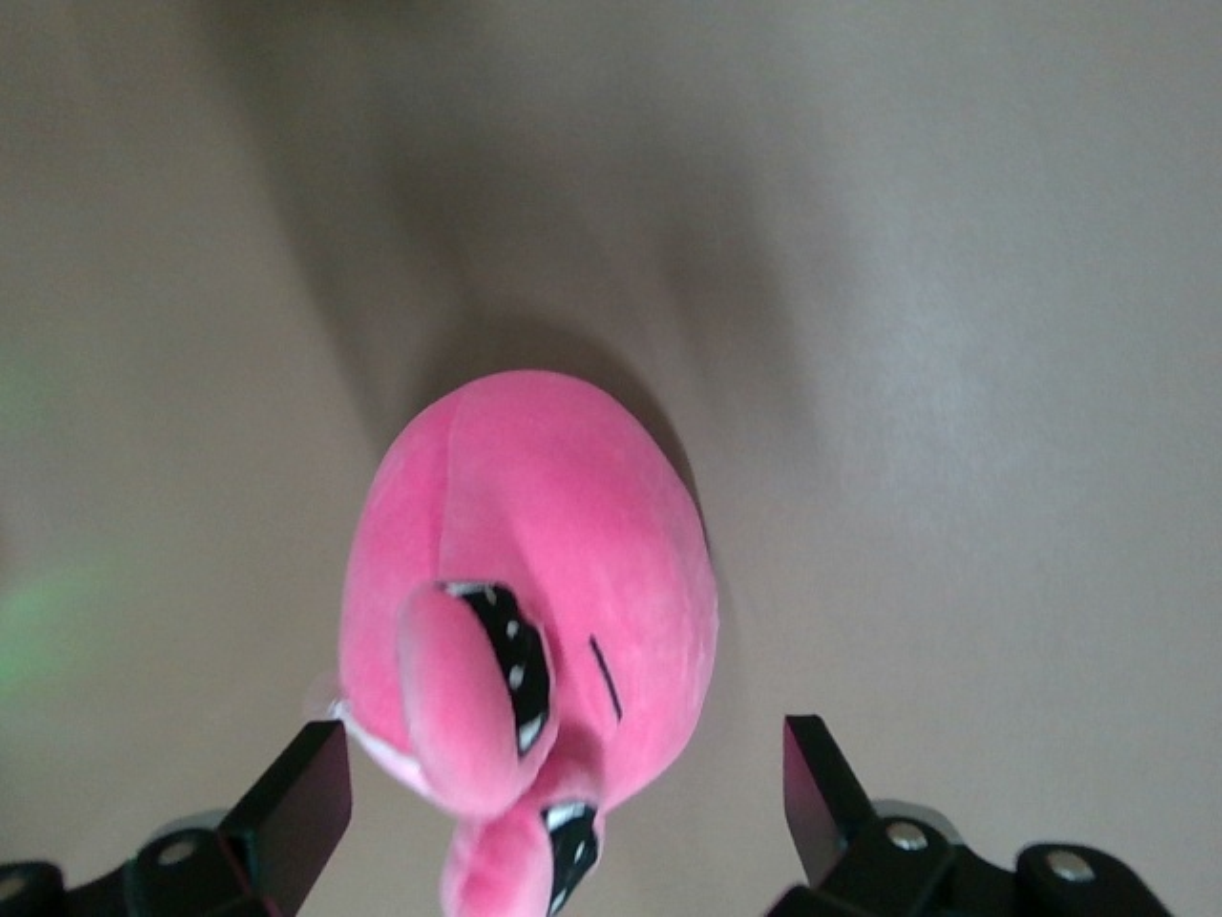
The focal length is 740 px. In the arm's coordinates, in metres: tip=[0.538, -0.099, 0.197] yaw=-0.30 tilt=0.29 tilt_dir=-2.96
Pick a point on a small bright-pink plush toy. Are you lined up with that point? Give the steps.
Small bright-pink plush toy: pixel (527, 635)
Spot straight below the gripper: (658, 556)
Error right in the picture ≈ -0.029 m
Error up in the picture ≈ -0.005 m
Picture right, in the arm's axes = (cos(yaw), sin(yaw)) = (cos(-0.30), sin(-0.30)) = (0.955, -0.296)
Picture up, in the arm's axes = (-sin(yaw), cos(yaw)) = (0.296, 0.955)
Move = error right × picture right + error up × picture up = -0.029 × (0.955, -0.296) + (-0.005) × (0.296, 0.955) = (-0.029, 0.004) m
Goal = tip + move = (0.538, -0.099) + (-0.029, 0.004) = (0.509, -0.095) m
Length of the move = √((-0.029)² + 0.004²) = 0.029 m
Lined up (within 0.02 m)? 0.029 ≥ 0.02, so no
